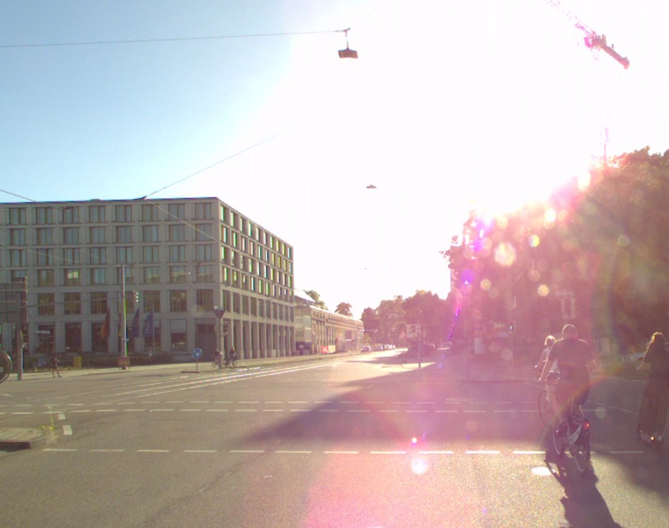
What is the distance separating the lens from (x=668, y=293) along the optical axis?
35.3m

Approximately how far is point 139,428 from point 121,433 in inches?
22.3

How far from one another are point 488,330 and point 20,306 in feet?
172

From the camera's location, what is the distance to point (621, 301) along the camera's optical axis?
3695cm

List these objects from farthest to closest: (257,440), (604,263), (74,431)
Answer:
(604,263) > (74,431) > (257,440)

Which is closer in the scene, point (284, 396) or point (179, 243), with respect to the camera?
point (284, 396)

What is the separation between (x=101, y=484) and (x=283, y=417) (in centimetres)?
578

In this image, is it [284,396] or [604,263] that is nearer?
[284,396]

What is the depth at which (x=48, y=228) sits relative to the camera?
90658 mm

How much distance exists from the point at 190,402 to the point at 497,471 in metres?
11.1

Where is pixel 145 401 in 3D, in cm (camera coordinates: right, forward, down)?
(-518, 1695, 391)

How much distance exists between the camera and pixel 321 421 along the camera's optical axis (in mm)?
11331

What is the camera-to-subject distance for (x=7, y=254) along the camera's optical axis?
91.2 m

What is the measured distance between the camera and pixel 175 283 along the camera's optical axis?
3366 inches

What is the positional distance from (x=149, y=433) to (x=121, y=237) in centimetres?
8248

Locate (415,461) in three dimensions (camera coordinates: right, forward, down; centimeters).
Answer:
(111, 732, 264)

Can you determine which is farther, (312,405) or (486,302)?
(486,302)

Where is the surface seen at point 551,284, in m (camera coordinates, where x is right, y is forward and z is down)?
(15.52, 38.18, 1.29)

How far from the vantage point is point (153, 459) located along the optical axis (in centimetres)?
790

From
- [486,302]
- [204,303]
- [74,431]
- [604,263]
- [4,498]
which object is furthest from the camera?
[204,303]

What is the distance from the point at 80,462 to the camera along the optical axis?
8.03m

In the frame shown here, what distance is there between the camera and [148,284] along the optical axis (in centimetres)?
8621

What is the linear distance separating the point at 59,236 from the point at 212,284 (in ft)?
74.8
